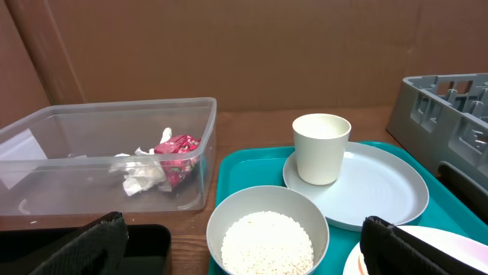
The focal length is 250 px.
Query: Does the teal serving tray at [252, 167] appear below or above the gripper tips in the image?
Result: The teal serving tray at [252, 167] appears above the gripper tips in the image.
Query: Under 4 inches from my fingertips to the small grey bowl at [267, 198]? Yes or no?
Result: No.
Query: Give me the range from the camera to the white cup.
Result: The distance from the camera to the white cup is 14.2 inches.
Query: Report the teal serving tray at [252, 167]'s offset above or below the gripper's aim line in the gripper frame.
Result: The up/down move of the end effector in its own frame that lines it up with the teal serving tray at [252, 167] is 6.0 inches down.
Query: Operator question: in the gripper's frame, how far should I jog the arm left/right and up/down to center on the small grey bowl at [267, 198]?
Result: To center the small grey bowl at [267, 198] on the tool axis, the gripper moves 1.1 inches right and 4.9 inches down.
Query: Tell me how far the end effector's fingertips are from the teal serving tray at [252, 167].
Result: The teal serving tray lies roughly 12.4 inches from the fingertips.
